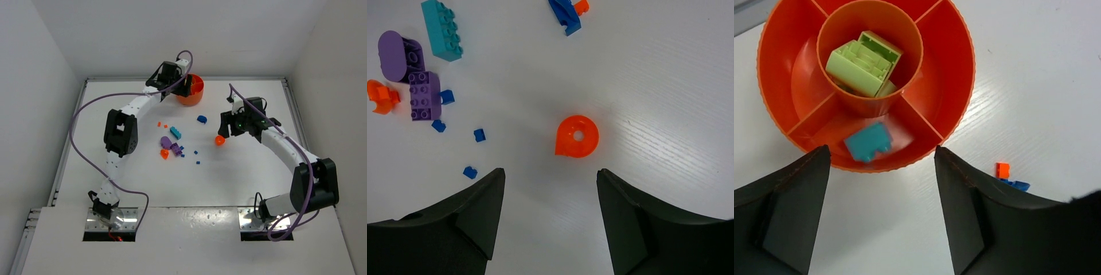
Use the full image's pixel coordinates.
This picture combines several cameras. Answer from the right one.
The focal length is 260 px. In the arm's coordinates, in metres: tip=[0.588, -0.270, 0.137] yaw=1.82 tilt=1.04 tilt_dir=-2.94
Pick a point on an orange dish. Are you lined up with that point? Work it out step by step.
Orange dish: pixel (777, 47)
Where the gripper would land if lowered straight down: (877, 155)
Gap right in the picture ≈ -0.074 m
Gap up in the picture ≈ 0.078 m
Picture right, in the arm's axes = (cos(yaw), sin(yaw)) = (cos(1.82), sin(1.82)) = (-0.247, 0.969)
Picture up, in the arm's axes = (-sin(yaw), cos(yaw)) = (-0.969, -0.247)
Move = gap right * picture right + gap up * picture up = -0.074 * (-0.247, 0.969) + 0.078 * (-0.969, -0.247) = (-0.057, -0.091) m
Target = tip + move = (0.588, -0.270) + (-0.057, -0.091) = (0.531, -0.361) m
Distance to move = sqrt((-0.057)^2 + (-0.091)^2) = 0.107 m
Lined up (within 0.02 m)? 0.107 >= 0.02, so no
